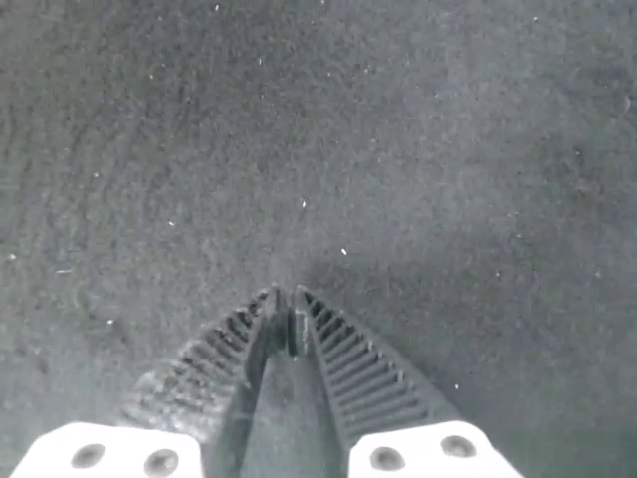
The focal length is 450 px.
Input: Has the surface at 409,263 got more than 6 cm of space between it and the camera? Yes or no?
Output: yes
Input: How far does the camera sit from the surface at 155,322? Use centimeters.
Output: 13.7 cm
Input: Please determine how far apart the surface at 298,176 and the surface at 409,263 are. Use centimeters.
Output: 4.4 cm
